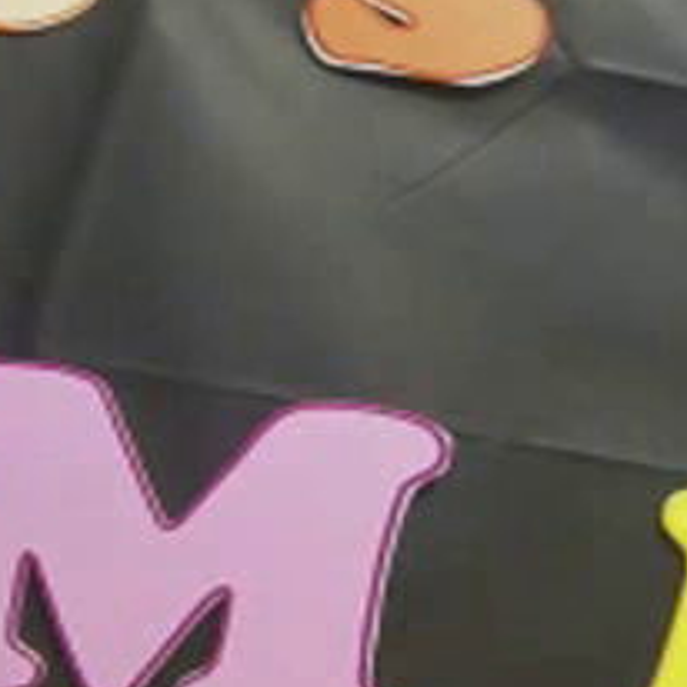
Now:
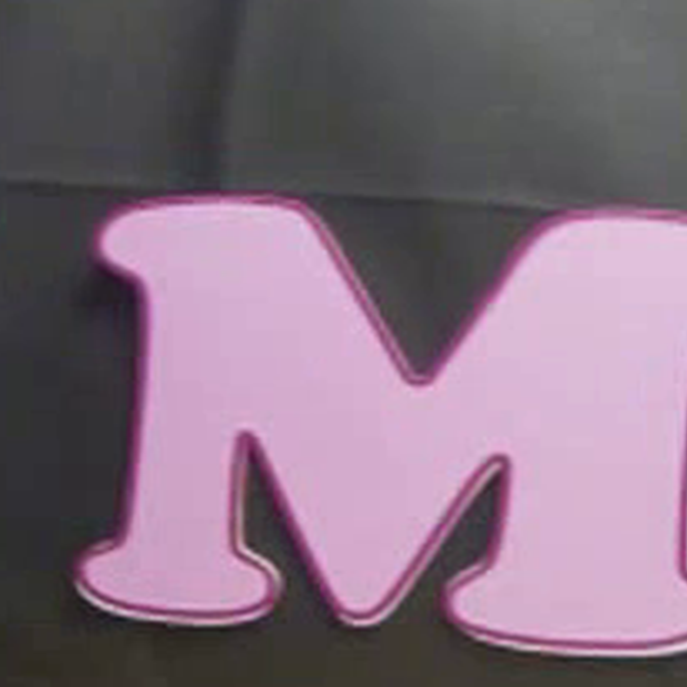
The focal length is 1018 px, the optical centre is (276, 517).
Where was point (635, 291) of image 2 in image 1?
[344, 469]
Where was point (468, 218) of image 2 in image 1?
[222, 400]
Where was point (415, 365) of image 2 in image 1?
[166, 513]
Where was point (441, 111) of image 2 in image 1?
[218, 305]
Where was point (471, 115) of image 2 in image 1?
[241, 310]
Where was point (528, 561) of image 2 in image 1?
[241, 669]
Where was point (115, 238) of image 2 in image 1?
out of view
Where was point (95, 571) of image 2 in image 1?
out of view
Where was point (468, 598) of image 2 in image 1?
out of view
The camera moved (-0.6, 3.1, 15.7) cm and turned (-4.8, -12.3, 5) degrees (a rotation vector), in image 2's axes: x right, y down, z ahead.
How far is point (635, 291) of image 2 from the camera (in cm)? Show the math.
Same point in image 1: (344, 469)
Lens distortion: too large to triangulate
Estimated depth ≈ 51.2 cm
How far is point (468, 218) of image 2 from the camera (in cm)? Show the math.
Same point in image 1: (222, 400)
Lens distortion: too large to triangulate
Estimated depth ≈ 52.8 cm
